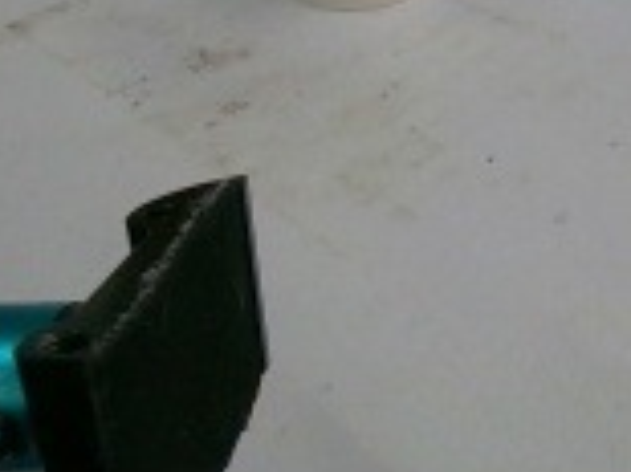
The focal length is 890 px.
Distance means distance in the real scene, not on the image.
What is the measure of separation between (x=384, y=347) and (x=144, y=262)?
12.0cm

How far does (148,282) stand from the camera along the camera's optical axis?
89 millimetres

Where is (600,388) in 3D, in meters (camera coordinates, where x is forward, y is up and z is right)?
(0.190, -0.034, 0.064)

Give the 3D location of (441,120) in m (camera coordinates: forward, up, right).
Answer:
(0.271, 0.035, 0.039)

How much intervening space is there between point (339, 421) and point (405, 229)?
0.204ft

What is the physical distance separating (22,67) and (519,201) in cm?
17.3

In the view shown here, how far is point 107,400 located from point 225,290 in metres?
0.03

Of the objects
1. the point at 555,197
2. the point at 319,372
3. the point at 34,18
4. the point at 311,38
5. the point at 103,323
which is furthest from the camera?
the point at 34,18

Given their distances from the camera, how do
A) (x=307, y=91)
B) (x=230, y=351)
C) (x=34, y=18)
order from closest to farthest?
1. (x=230, y=351)
2. (x=307, y=91)
3. (x=34, y=18)

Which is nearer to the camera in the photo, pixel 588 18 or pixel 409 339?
pixel 409 339

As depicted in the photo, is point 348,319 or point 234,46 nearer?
point 348,319

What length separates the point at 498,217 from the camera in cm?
23.5

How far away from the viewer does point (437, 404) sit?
0.19 meters

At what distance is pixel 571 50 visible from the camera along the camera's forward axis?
0.957ft

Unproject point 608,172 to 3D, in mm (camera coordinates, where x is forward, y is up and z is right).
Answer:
(244, 18, 84)

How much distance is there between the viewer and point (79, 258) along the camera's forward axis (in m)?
0.24

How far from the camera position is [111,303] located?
0.09 m

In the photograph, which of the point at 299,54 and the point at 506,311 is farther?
the point at 299,54

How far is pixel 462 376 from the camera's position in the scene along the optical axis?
198 millimetres

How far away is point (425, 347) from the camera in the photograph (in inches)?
8.10

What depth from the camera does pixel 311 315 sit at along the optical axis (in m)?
0.22

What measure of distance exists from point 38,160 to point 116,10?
0.09 metres

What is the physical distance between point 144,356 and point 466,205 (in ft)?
0.55
